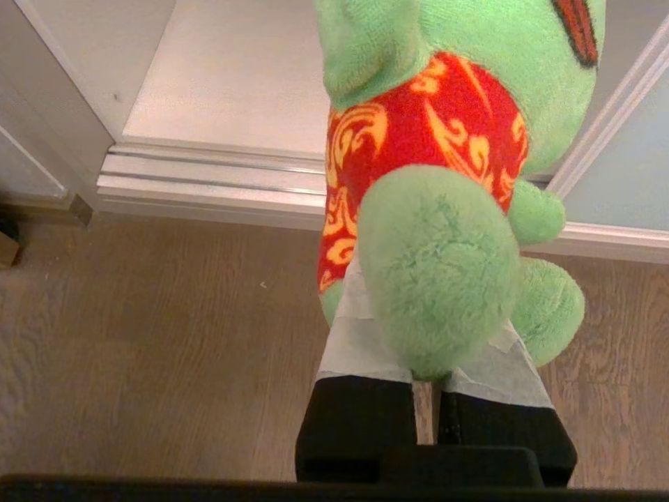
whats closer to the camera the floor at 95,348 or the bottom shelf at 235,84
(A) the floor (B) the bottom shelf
(A)
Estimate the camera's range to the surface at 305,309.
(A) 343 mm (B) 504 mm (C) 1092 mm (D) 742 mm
(D)
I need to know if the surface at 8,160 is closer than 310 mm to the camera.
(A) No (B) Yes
(A)
